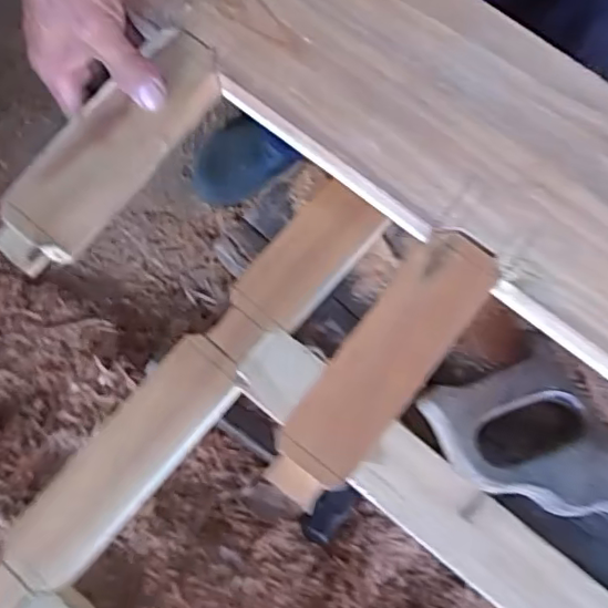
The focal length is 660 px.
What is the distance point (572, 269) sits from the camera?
404 millimetres

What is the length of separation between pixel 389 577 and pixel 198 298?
1.498 ft

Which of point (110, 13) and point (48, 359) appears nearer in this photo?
point (110, 13)

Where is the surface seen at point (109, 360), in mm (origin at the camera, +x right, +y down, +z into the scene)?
(-256, 74, 856)

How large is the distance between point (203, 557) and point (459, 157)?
21.40 inches

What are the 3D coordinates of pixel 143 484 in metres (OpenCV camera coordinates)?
(-0.110, 0.124, 0.445)

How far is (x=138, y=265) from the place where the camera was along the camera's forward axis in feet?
3.11

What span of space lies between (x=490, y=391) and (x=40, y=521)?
31.2 centimetres

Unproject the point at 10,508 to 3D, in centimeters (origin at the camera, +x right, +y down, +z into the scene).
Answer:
(-33.4, 23.3, 73.6)

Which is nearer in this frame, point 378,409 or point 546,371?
point 378,409

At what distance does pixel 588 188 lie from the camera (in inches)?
16.39

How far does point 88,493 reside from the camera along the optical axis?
435 millimetres

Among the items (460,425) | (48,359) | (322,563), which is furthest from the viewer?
(48,359)

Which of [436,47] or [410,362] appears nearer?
[410,362]

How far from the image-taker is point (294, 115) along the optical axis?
426 mm

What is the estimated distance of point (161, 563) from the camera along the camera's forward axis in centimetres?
72.8

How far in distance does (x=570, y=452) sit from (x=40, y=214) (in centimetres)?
38.0

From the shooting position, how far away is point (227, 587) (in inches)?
28.38

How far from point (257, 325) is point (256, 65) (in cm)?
17.4

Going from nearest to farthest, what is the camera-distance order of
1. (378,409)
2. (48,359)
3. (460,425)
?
(378,409) → (460,425) → (48,359)

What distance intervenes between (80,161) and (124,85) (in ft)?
0.18

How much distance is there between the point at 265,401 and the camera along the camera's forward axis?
0.45 m

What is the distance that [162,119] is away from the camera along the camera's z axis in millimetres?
432
